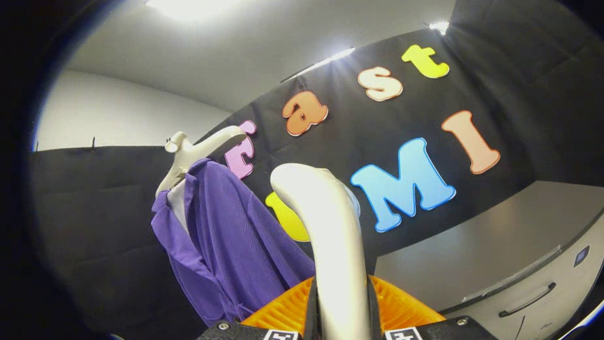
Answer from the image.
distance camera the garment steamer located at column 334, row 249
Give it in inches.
About 4.5in.
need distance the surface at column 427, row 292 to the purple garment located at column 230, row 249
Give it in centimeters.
Roughly 35.0cm.
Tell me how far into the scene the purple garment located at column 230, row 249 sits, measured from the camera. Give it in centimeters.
Roughly 34.9cm from the viewpoint.
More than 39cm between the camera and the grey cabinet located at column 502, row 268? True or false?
false
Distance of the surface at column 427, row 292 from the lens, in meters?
Roughly 0.239m.
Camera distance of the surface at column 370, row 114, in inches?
Its depth is about 33.5in.
